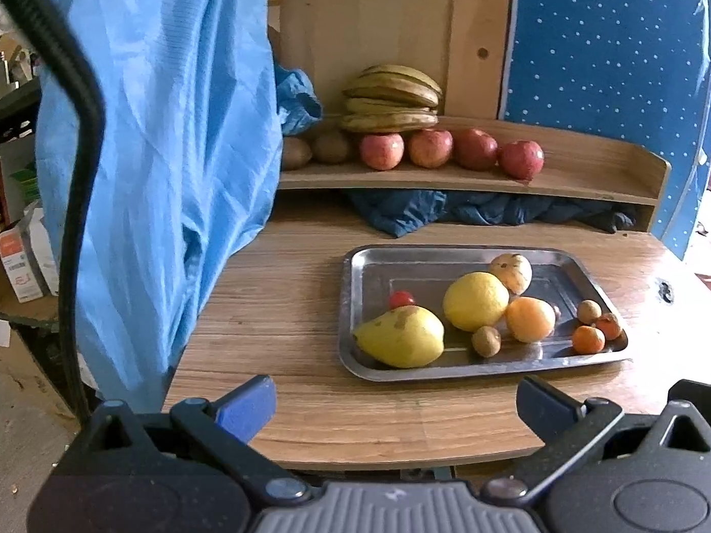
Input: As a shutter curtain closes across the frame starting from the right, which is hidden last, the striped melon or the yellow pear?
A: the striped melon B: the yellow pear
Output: B
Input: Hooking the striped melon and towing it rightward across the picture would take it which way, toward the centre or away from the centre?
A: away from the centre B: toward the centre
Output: A
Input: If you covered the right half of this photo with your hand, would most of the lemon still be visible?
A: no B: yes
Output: A
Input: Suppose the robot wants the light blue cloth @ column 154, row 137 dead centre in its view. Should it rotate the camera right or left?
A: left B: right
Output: A
